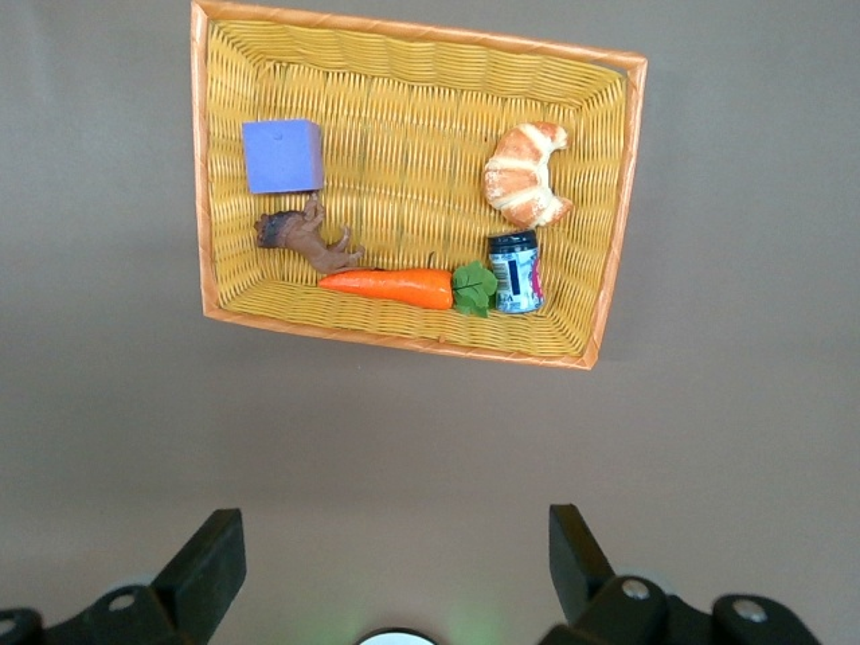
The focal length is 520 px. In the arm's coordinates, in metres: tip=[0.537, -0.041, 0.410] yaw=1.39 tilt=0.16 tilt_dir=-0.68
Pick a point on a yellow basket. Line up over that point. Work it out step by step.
Yellow basket: pixel (413, 104)
Spot straight below the gripper: (447, 289)
Offset right in the image ~ -0.035 m
Offset up in the image ~ 0.180 m
Image right, in the arm's axes = (cos(yaw), sin(yaw)) = (cos(1.39), sin(1.39)) = (0.180, 0.984)
Image up, in the arm's axes = (-sin(yaw), cos(yaw)) = (-0.984, 0.180)
Move = offset right * image right + offset up * image up = -0.035 * (0.180, 0.984) + 0.180 * (-0.984, 0.180) = (-0.183, -0.002) m
New position = tip + move = (0.537, -0.041) + (-0.183, -0.002) = (0.354, -0.043) m
Distance to move = sqrt((-0.183)**2 + (-0.002)**2) = 0.183 m
Lined up already (within 0.02 m)? 0.183 >= 0.02, so no
